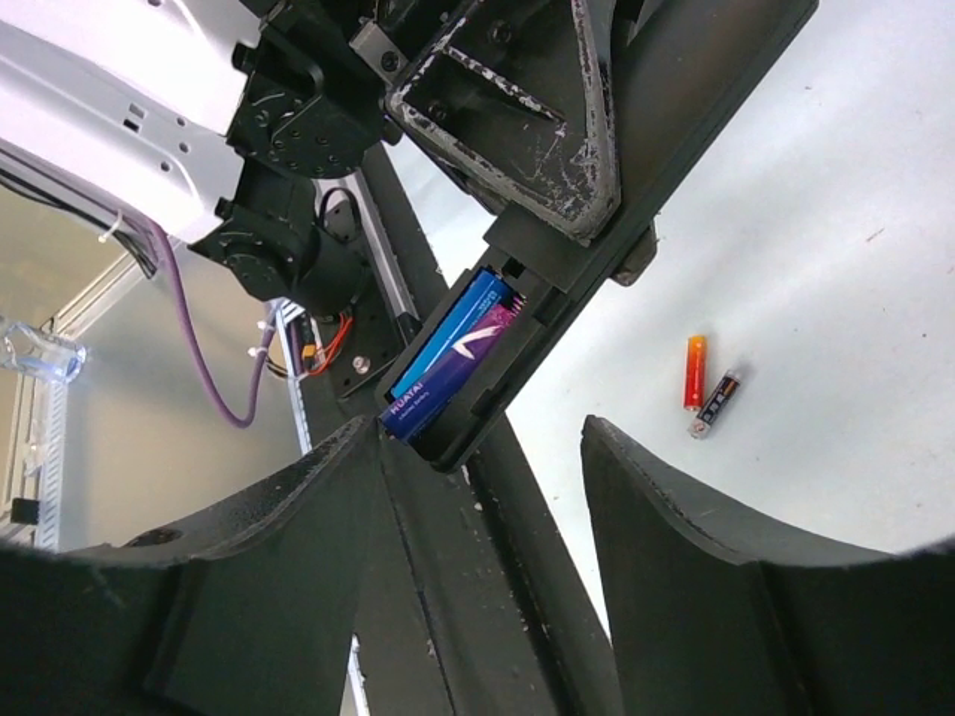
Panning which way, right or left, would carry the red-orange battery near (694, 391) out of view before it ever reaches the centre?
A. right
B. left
B
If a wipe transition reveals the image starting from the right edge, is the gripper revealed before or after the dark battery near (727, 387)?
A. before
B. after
B
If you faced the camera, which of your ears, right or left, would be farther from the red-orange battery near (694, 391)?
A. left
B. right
B
